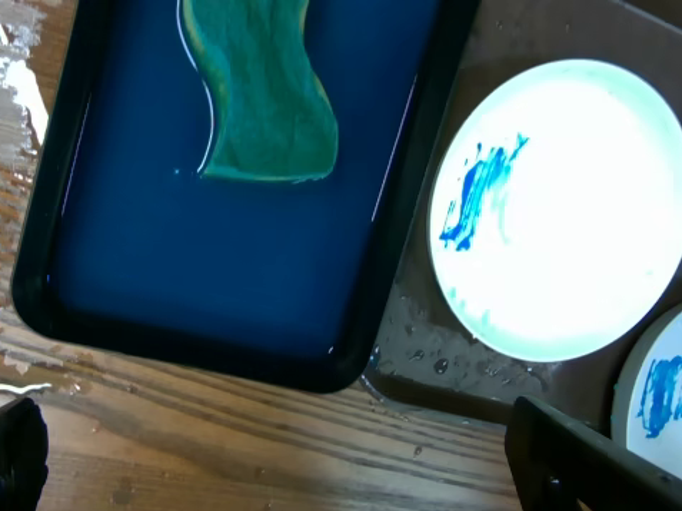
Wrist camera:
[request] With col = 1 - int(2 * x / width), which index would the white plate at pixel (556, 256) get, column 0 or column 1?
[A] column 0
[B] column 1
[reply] [A]
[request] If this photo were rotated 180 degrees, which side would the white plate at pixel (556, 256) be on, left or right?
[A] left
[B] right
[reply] [A]
